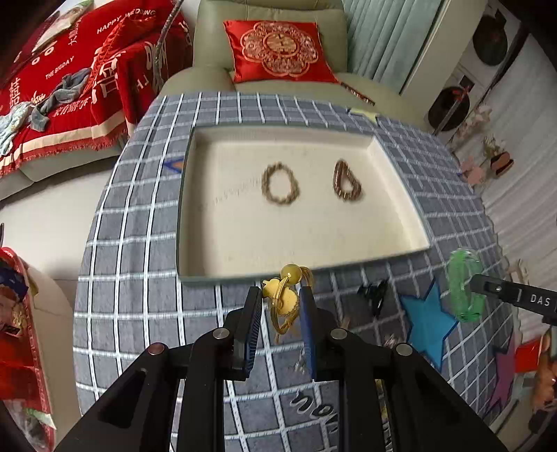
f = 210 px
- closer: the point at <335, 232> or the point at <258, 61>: The point at <335, 232>
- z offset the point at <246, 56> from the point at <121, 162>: 0.336 m
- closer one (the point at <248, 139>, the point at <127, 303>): The point at <127, 303>
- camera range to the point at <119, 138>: 0.613 m
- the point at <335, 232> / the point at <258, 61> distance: 0.737 m
